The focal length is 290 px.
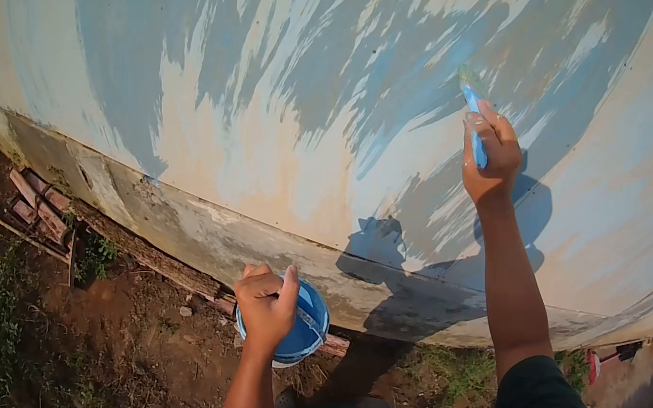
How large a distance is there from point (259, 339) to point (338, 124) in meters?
0.405

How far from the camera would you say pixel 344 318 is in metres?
1.314

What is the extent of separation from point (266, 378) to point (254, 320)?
104 mm

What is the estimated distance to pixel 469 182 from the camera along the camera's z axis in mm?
360

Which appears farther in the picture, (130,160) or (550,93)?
(130,160)

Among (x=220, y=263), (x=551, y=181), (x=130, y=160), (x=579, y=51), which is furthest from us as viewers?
(x=220, y=263)

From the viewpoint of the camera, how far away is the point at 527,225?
61.3 cm

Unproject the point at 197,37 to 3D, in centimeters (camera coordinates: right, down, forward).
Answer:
(-26.1, -32.2, 46.6)

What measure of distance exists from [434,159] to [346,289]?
2.165 feet

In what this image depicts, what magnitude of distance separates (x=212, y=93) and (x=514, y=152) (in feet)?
1.881

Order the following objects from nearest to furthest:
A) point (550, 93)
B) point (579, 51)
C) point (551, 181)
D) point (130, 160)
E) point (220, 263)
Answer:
point (579, 51), point (550, 93), point (551, 181), point (130, 160), point (220, 263)

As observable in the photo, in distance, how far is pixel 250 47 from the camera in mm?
465

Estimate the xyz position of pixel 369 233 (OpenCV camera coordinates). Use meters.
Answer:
(0.115, 0.081, 0.781)

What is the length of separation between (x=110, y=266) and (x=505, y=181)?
1821mm

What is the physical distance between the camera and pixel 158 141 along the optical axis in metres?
0.730

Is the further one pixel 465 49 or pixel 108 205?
pixel 108 205

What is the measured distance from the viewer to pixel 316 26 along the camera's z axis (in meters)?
0.411

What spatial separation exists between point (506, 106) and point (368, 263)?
0.614 m

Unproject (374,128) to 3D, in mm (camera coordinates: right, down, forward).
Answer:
(90, -144, 536)

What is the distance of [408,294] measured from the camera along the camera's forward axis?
38.80 inches

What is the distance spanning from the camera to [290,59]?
46.7cm

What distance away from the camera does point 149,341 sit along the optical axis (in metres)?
1.184

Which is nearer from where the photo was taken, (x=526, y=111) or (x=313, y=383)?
(x=526, y=111)
